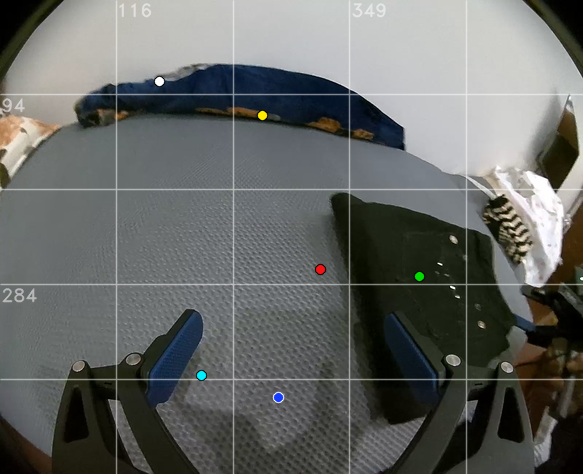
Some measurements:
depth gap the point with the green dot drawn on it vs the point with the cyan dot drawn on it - 0.045 m
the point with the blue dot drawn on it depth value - 0.131 m
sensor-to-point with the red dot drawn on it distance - 0.214 m
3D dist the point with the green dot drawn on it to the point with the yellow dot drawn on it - 0.406 m
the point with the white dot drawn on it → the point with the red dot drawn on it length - 0.458 m
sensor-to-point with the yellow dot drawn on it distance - 0.398 m
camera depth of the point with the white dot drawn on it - 0.293 m
